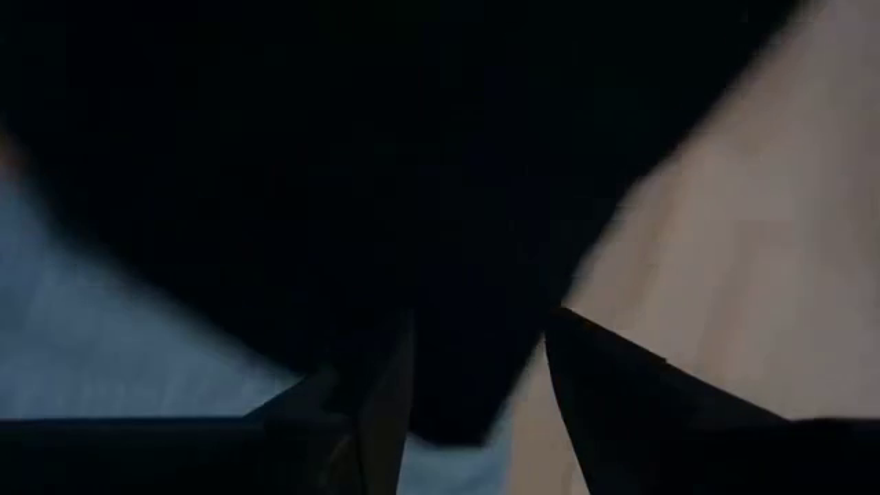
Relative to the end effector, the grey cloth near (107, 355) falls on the left.
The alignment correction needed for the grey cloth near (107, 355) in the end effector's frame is 16.0 centimetres left and 5.5 centimetres down.
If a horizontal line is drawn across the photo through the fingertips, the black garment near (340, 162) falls above it.
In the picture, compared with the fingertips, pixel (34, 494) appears lower.
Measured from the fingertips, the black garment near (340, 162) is 14.4 centimetres away.
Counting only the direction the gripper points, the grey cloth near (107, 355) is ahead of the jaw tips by 7.1 centimetres.
